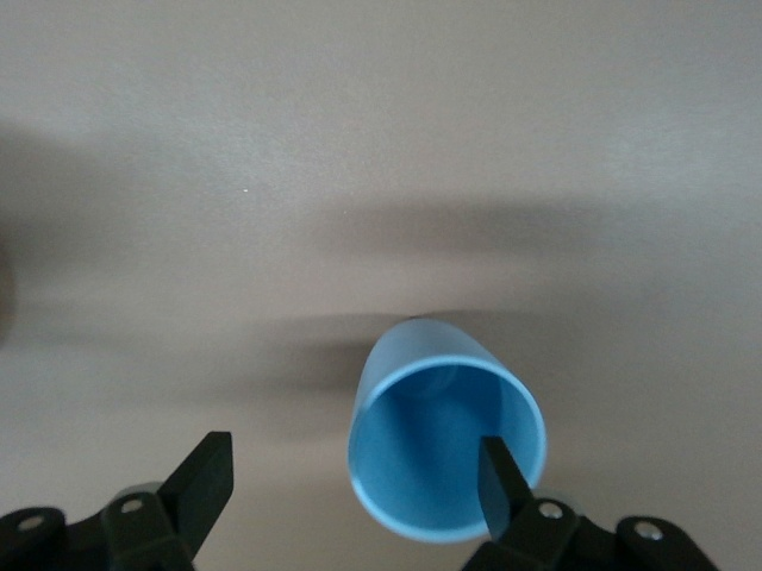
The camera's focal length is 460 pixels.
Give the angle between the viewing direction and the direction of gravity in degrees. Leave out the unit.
11

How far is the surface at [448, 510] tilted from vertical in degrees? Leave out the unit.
2

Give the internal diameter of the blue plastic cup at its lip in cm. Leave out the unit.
6.9

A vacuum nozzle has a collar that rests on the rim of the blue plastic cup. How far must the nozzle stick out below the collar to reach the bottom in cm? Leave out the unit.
10.8

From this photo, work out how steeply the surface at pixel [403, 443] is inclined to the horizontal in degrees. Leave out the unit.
88

